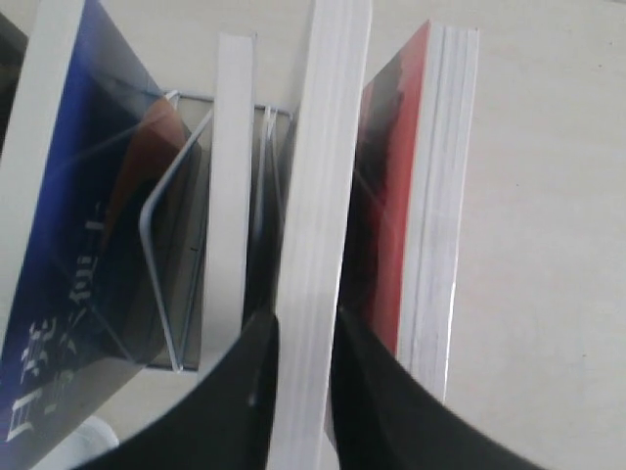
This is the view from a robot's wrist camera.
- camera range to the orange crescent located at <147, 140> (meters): 0.21
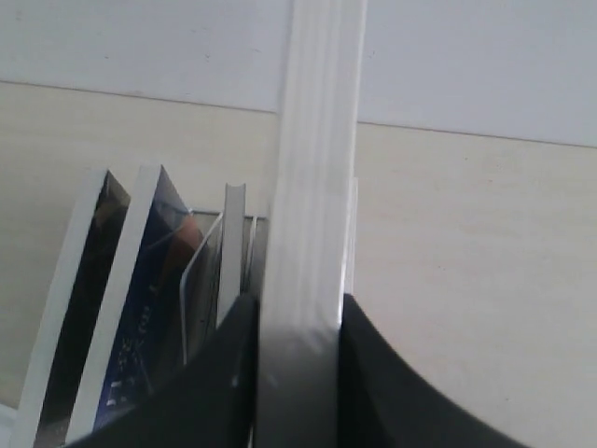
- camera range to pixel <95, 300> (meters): 0.27
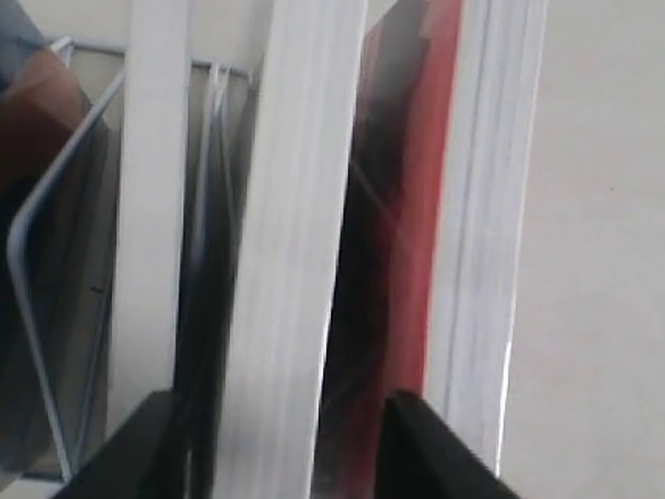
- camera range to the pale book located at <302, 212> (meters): 0.14
